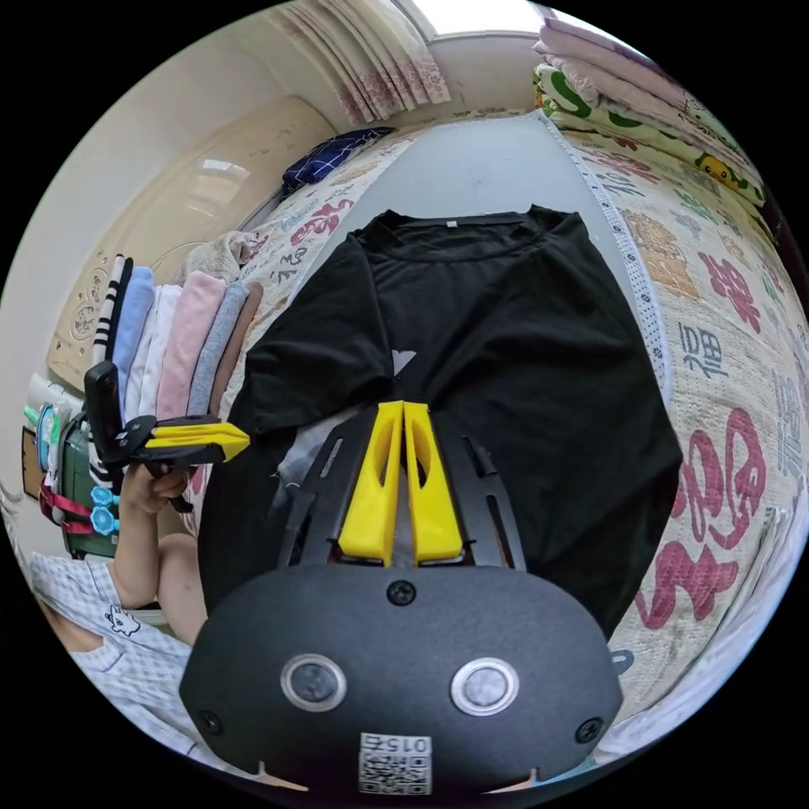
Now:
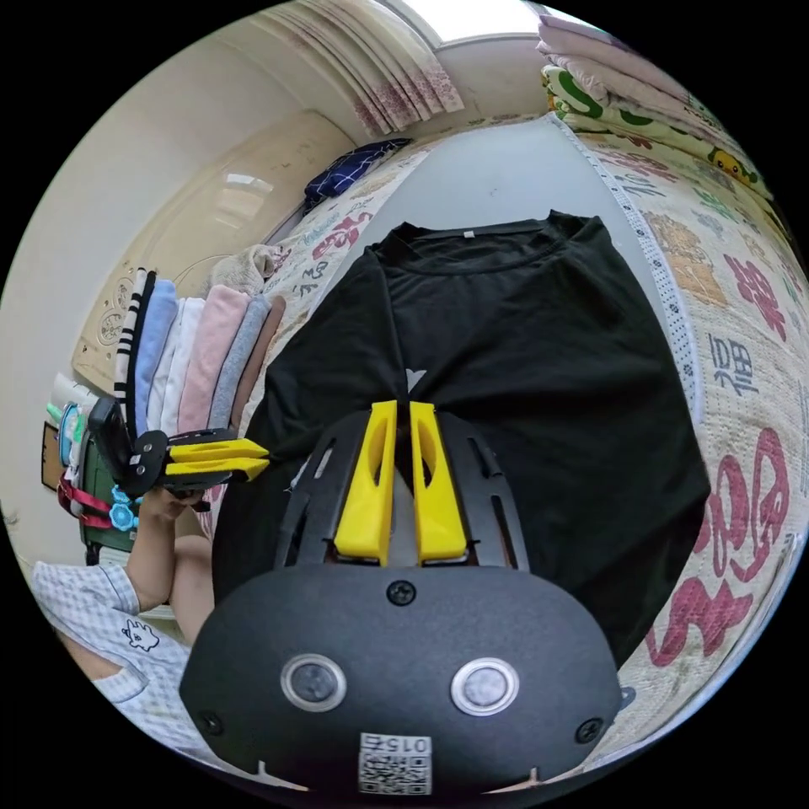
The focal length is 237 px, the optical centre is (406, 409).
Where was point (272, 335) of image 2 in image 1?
[250, 322]
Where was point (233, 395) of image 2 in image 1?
[210, 384]
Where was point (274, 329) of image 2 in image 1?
[251, 316]
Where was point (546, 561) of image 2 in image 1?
[536, 527]
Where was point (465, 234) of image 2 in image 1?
[448, 224]
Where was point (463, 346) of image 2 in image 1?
[447, 329]
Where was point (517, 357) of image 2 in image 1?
[499, 339]
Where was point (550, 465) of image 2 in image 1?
[532, 436]
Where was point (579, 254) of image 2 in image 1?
[557, 246]
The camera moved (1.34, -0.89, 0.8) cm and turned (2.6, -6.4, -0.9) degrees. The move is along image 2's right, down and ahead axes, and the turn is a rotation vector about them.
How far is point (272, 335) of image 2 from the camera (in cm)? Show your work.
Same point in image 1: (250, 322)
Lens distortion: too large to triangulate
Depth by eye ~ 48.8 cm
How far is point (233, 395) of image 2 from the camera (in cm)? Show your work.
Same point in image 1: (210, 384)
Lens distortion: too large to triangulate
Depth by eye ~ 41.2 cm
